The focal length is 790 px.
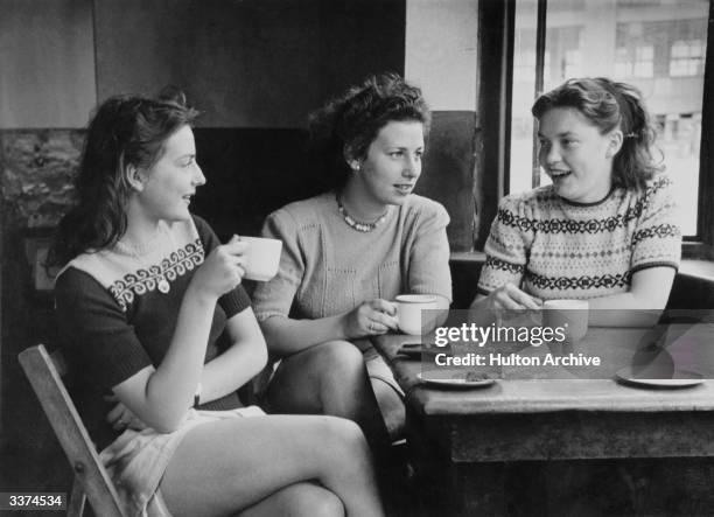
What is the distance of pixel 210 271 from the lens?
1250 mm

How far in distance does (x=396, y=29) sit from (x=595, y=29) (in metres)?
0.58

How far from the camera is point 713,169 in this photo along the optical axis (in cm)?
226

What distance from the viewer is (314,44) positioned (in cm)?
301

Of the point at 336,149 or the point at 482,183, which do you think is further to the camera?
the point at 482,183

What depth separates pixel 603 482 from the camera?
3.74 feet

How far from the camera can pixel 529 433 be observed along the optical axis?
1.06 metres

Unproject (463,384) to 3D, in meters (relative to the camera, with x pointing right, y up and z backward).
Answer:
(0.15, -0.17, -1.10)

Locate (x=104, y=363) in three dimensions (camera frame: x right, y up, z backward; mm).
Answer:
(-402, -167, -1266)

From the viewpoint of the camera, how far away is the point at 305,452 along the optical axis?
122 cm

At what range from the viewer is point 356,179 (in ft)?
6.47

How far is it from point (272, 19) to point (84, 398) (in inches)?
82.6

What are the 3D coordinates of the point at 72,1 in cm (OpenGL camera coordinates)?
(-107, 97, -301)

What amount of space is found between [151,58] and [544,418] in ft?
8.37

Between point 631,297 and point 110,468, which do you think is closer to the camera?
point 110,468

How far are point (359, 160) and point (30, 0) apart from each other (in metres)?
1.73

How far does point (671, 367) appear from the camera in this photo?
1199 millimetres

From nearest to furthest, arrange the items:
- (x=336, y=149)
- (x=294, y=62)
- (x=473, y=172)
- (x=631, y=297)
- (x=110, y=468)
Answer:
(x=110, y=468), (x=631, y=297), (x=336, y=149), (x=473, y=172), (x=294, y=62)

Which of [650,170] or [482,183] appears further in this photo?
[482,183]

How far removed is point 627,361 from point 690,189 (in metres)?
1.20

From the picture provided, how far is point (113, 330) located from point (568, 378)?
2.36 feet

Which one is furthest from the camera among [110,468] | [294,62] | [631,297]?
[294,62]

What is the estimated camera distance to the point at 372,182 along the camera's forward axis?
1901mm
